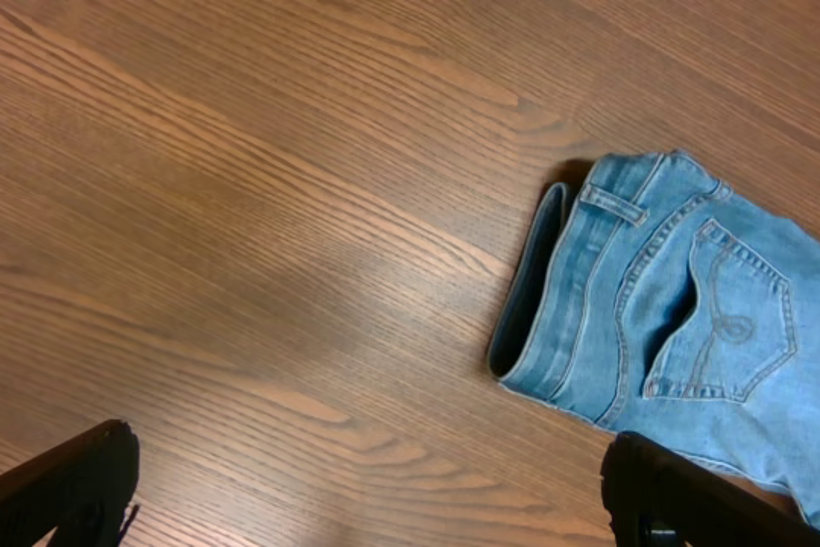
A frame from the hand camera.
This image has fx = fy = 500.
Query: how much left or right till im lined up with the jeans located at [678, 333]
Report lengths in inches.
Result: right: 9.4 inches
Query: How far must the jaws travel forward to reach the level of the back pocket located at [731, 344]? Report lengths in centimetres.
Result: 25.9 centimetres
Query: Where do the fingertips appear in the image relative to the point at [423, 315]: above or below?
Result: below
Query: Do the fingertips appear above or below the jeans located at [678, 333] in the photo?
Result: below
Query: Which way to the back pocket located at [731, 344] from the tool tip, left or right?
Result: right
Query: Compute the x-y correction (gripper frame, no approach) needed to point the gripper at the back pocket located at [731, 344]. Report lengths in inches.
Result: right: 11.3 inches and down: 5.9 inches
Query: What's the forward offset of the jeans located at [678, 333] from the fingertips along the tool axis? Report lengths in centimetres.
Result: 25.3 centimetres
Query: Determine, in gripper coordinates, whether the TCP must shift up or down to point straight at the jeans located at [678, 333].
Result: down
